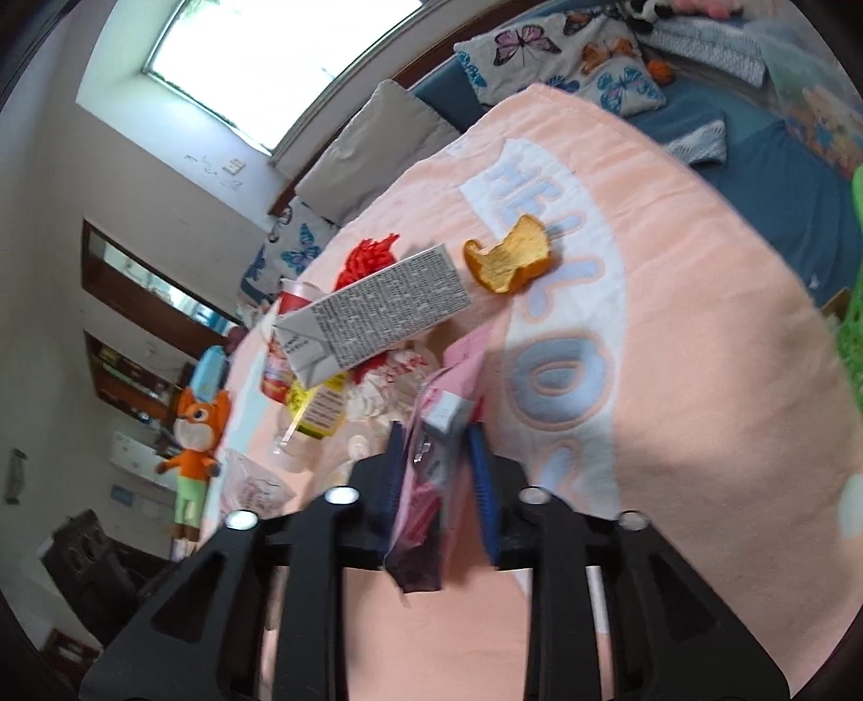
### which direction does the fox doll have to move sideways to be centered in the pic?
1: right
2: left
1: right

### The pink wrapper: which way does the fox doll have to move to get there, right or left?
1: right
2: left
1: right

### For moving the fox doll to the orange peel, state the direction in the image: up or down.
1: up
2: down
1: up

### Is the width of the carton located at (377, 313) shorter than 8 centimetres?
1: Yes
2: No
1: Yes

